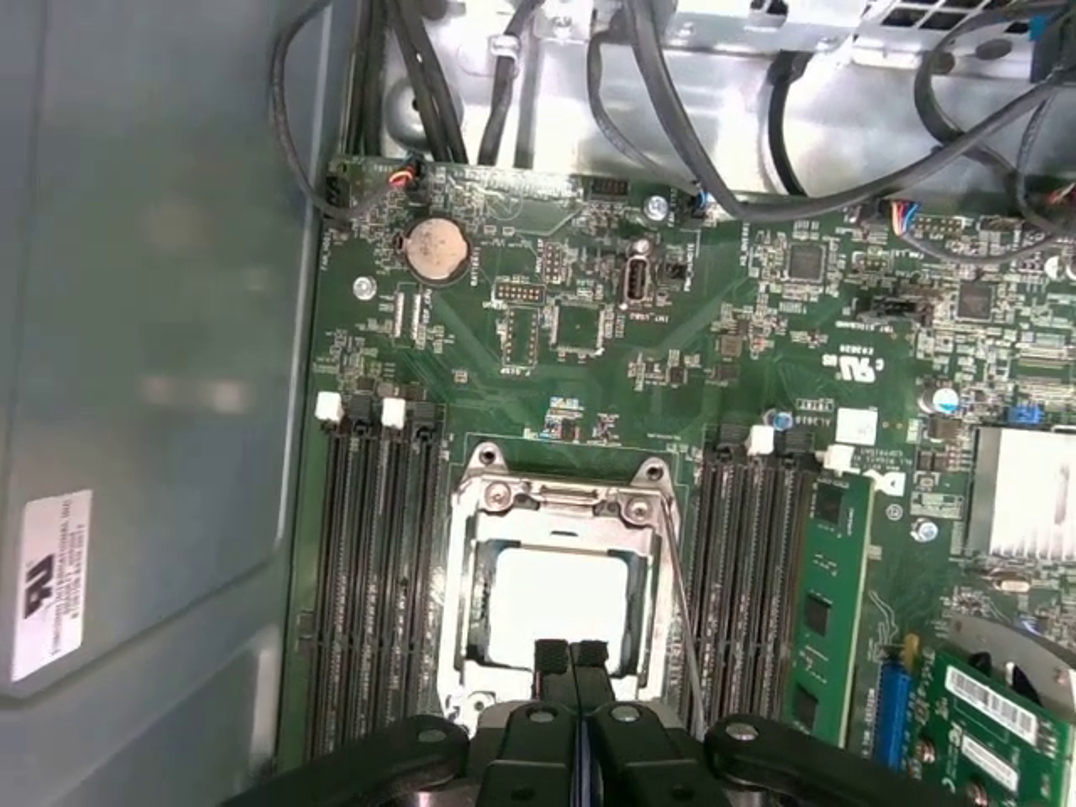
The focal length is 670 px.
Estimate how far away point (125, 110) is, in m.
0.120
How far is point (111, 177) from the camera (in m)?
0.118
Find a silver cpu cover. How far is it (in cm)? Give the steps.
Pixel: (555, 559)
Endpoints: (446, 583), (672, 602)
Size in pixels = √((672 − 446)² + (602 − 583)²) = 227 px
True size ≈ 7.6 cm
Distance = focal length × true size / size in pixels = 670 × 7.6 / 227 = 22.4 cm
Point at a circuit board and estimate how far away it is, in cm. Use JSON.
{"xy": [550, 348], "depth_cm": 22.3}
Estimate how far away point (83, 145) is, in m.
0.109
